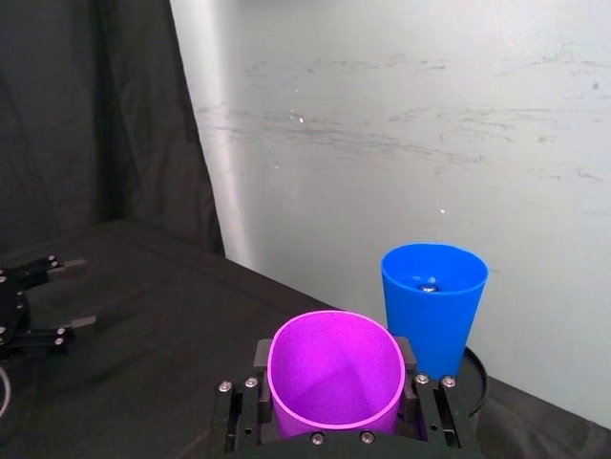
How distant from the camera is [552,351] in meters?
0.625

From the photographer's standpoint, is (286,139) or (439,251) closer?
(439,251)

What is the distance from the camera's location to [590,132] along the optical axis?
0.489 metres

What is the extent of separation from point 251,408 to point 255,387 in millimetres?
11

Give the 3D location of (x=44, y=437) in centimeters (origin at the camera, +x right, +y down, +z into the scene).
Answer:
(-23.3, 18.6, 33.4)

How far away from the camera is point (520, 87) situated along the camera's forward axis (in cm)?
52.3

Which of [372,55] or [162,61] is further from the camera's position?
[162,61]

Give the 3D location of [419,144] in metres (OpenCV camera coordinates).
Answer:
(0.198, -0.147, 0.648)

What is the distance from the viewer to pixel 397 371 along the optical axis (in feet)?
0.484

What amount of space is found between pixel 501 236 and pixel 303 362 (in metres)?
0.552

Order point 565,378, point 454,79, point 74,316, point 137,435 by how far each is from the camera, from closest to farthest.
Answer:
point 137,435, point 74,316, point 454,79, point 565,378

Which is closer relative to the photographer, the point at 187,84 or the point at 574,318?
the point at 574,318

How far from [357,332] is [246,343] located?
30.3 centimetres

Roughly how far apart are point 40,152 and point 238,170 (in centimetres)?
43.8

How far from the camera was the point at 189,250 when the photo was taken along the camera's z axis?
0.669 m

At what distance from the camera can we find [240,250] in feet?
3.680

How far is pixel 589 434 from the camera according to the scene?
311 mm

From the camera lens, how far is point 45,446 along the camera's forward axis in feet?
1.069

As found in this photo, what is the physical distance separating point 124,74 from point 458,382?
0.846 meters

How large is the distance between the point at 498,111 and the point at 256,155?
1.826 ft

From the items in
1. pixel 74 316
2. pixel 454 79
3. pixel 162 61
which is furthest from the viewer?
pixel 162 61

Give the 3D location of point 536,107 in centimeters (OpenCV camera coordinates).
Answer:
(32.2, -17.1, 51.9)

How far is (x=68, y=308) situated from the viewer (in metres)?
0.520
